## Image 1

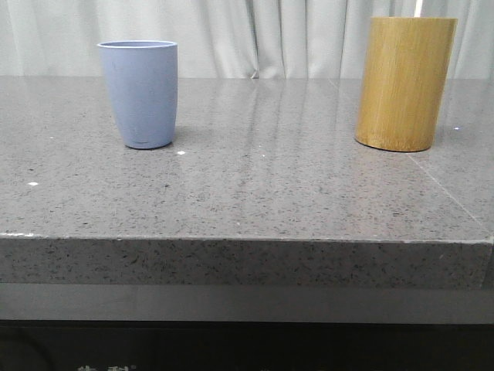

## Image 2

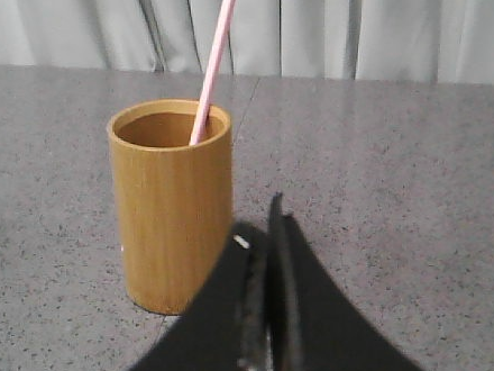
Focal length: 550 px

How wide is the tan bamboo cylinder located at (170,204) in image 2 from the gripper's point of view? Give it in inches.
3.0 in
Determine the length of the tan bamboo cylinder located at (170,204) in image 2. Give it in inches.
5.9 in
